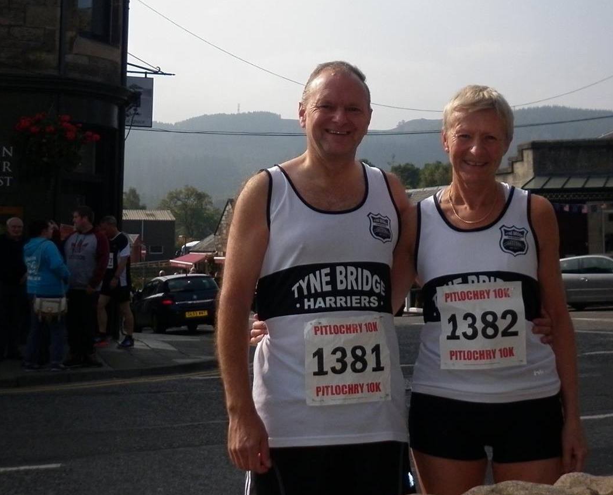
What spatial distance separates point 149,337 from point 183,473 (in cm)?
1204

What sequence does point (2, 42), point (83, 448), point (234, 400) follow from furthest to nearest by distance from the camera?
point (2, 42) → point (83, 448) → point (234, 400)

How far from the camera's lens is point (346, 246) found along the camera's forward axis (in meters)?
2.98

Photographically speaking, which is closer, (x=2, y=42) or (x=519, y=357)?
(x=519, y=357)

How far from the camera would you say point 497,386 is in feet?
10.1

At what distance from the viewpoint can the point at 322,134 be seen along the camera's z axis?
3.05m

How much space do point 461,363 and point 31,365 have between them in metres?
10.4

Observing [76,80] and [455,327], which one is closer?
[455,327]

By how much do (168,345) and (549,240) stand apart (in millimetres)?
13794

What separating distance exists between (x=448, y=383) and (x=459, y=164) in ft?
2.40

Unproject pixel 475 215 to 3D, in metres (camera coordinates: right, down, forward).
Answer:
(0.57, -0.11, 3.21)

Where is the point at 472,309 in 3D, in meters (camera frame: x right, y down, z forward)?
(0.54, 0.20, 3.11)

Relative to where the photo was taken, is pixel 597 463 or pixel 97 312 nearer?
pixel 597 463

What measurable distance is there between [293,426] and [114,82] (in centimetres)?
1503

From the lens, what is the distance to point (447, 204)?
10.8ft

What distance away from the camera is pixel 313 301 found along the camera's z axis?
2.96 meters

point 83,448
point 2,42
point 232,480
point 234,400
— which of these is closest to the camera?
point 234,400

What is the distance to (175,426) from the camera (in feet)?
28.2

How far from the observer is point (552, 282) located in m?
3.21

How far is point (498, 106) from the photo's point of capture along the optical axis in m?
3.20

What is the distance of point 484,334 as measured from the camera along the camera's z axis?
10.1 ft

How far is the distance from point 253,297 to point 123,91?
48.2 feet

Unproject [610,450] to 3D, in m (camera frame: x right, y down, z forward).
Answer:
(2.27, 1.52, 7.15)
